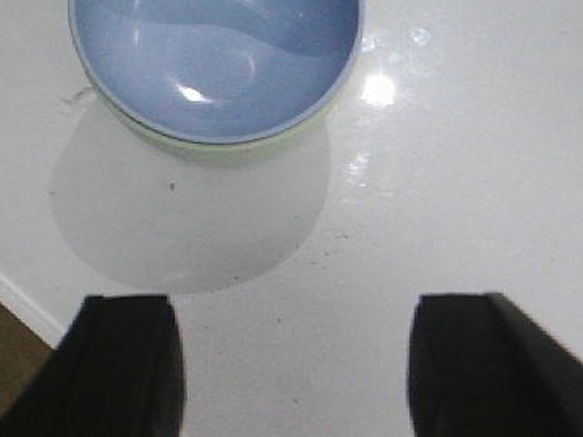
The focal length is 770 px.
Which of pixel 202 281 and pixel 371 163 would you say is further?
pixel 371 163

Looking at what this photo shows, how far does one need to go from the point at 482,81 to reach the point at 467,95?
13 mm

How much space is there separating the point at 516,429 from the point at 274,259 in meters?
0.292

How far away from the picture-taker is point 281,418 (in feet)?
1.162

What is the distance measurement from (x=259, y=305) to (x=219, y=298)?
0.019m

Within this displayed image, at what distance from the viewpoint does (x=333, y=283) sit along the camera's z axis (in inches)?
14.89

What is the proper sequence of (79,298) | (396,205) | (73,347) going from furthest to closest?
(396,205) > (79,298) > (73,347)

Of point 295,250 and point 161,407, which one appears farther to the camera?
point 295,250

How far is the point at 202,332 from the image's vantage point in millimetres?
367

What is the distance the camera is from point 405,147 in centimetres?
40.9

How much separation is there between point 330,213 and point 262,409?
0.100 metres

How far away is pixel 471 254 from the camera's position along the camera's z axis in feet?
1.270

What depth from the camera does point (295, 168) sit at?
15.84 inches

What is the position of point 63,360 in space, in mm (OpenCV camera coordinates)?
(-29, 18, 100)

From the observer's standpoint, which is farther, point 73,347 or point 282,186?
point 282,186

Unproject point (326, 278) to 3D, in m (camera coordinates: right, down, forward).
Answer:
(0.017, 0.029, 0.379)

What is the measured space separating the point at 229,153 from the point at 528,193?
0.514ft

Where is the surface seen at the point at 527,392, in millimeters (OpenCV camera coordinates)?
(28, 20, 96)

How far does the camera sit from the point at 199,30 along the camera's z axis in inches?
16.07

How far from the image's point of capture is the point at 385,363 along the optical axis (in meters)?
0.365

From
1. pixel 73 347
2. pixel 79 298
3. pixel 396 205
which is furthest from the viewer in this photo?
pixel 396 205

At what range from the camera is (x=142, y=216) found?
0.388 meters

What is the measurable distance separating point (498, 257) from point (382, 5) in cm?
16.2
